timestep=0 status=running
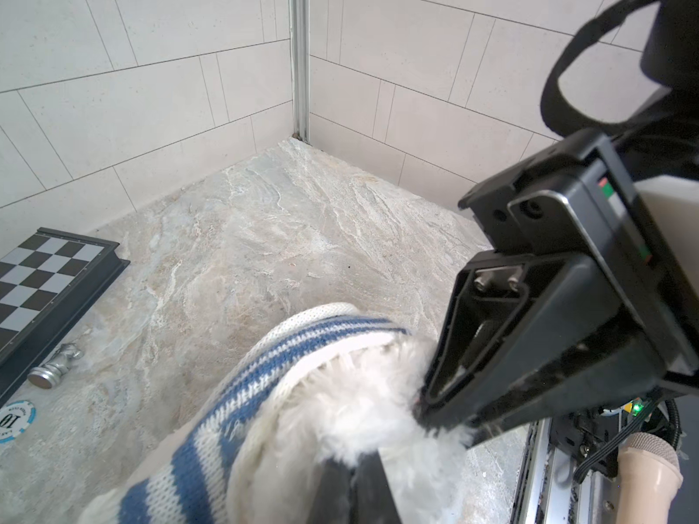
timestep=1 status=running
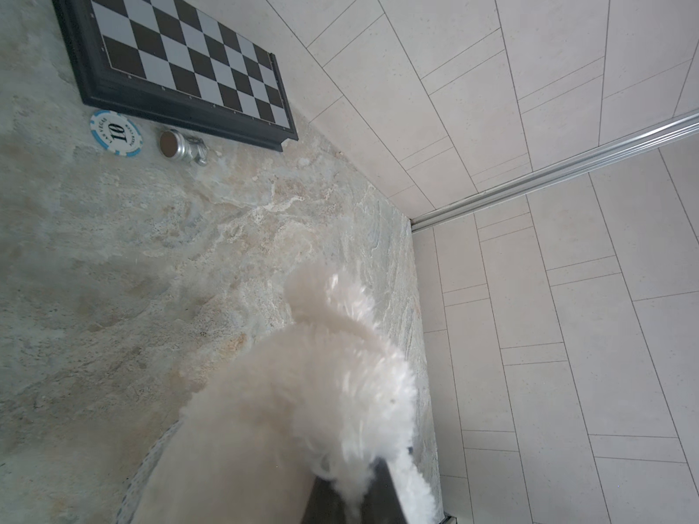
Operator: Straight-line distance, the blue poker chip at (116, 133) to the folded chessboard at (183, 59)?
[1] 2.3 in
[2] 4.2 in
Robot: [2] 4.2 in
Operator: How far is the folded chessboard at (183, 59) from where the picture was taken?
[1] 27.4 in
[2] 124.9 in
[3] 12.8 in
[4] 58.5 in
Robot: [3] 12.8 in
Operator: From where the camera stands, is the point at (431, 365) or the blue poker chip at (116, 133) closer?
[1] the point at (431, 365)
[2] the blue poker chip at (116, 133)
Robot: [2] the blue poker chip at (116, 133)
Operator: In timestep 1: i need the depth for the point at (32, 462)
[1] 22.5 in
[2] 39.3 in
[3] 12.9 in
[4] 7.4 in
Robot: [4] 7.4 in
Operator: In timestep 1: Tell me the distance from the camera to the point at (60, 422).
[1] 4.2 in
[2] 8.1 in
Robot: [2] 8.1 in
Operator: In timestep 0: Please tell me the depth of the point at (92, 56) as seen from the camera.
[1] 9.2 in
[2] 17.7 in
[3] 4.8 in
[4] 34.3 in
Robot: [2] 17.7 in
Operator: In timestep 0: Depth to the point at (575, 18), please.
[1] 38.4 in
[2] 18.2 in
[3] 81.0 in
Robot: [2] 18.2 in
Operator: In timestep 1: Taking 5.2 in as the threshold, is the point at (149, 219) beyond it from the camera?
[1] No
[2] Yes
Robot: [2] Yes
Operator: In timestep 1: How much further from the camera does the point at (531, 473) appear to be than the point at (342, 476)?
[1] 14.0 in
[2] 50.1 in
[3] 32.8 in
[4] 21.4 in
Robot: [4] 21.4 in
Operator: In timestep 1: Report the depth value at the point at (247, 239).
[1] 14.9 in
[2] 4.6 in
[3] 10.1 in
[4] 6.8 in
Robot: [1] 14.9 in
